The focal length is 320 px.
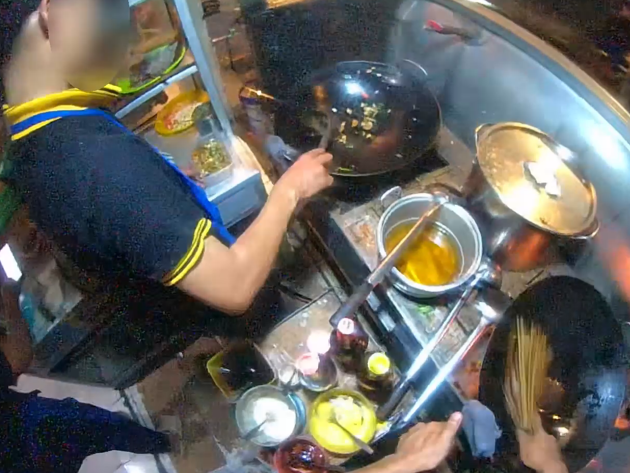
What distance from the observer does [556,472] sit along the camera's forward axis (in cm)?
28.5

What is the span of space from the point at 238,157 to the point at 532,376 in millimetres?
963

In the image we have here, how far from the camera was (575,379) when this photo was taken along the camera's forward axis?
52.5 cm

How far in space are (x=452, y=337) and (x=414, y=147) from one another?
0.57 m

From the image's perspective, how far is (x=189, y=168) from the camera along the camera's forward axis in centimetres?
87.1

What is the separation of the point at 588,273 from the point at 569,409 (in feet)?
1.22

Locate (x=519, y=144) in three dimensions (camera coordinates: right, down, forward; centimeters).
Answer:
(45.5, -22.8, 60.5)

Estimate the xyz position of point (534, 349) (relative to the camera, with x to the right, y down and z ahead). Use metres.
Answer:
(0.489, 0.247, 0.560)

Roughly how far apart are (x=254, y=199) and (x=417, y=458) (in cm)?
80.0

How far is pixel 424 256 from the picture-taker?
0.74 meters

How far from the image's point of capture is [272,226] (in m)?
0.51

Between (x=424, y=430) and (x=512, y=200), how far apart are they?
474 mm

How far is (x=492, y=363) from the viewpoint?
58.5cm

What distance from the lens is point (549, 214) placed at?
543 mm

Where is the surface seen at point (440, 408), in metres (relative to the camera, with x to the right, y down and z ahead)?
(0.259, 0.366, 0.571)

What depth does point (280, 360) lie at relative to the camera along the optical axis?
2.243 feet

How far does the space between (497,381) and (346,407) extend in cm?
34.7

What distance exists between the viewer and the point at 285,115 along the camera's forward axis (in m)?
1.29
